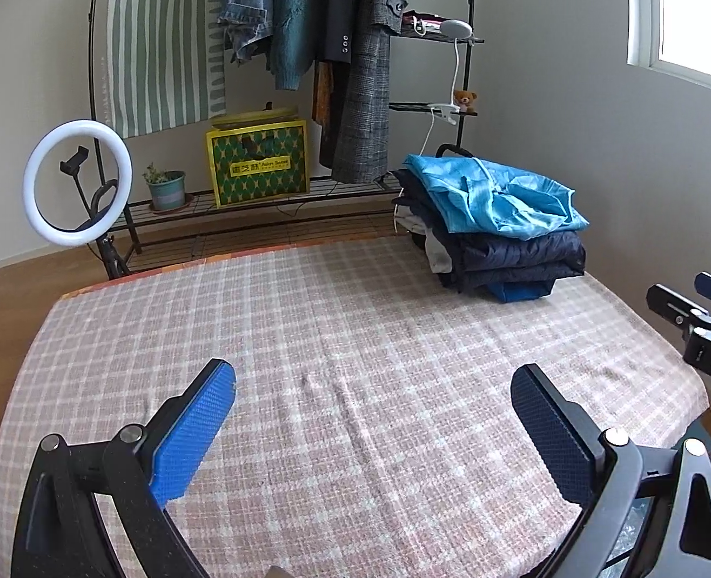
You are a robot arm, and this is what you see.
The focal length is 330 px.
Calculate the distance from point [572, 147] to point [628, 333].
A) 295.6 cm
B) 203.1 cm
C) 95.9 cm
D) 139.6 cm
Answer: C)
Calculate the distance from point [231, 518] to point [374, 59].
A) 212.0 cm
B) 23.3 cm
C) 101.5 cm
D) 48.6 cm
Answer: C)
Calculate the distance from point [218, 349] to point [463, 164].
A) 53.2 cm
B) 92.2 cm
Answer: A)
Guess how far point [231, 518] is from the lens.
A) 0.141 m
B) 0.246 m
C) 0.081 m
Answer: B)
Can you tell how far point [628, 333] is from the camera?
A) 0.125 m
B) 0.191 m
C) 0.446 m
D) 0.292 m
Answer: C)
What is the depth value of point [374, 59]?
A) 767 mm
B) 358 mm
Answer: A)
